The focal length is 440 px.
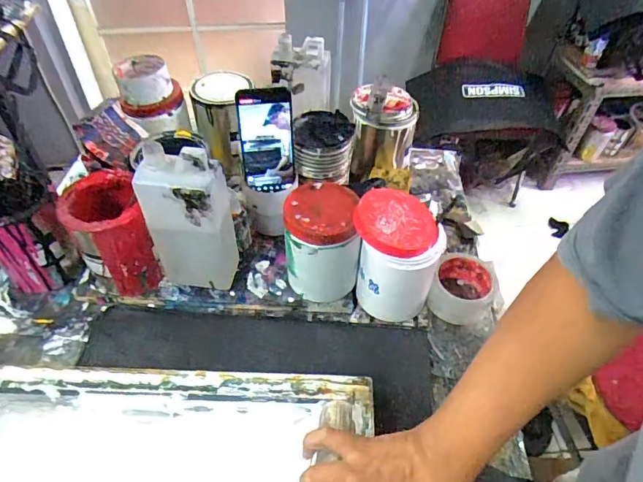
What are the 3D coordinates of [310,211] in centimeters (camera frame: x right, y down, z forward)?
(-1.4, -3.7, 55.2)

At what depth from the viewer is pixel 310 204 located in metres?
0.560

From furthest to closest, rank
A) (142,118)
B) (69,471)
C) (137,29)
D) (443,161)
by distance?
1. (137,29)
2. (443,161)
3. (142,118)
4. (69,471)

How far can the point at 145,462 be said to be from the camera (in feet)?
1.705

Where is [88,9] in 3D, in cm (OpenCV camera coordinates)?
(-100.7, -100.1, 191.8)

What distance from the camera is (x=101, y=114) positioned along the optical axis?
647mm

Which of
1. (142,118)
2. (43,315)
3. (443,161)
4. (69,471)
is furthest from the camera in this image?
(443,161)

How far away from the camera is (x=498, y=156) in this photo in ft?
6.545

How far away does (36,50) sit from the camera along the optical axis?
5.474 ft

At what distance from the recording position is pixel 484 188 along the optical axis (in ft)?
6.883

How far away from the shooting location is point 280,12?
2.083 meters

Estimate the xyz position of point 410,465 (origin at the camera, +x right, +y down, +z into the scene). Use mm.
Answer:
(76, 193, 382)

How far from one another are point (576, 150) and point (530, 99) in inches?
11.98

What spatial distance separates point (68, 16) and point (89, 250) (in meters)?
1.868

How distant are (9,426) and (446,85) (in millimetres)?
2156

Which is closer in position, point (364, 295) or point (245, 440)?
point (245, 440)

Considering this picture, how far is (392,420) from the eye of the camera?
57.9cm

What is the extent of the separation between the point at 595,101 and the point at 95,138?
75.36 inches

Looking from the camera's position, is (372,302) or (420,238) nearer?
(420,238)

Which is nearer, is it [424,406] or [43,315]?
[424,406]

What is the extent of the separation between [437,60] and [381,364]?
2061 mm

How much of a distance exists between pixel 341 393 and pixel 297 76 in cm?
50.8

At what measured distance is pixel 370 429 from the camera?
48.3 centimetres
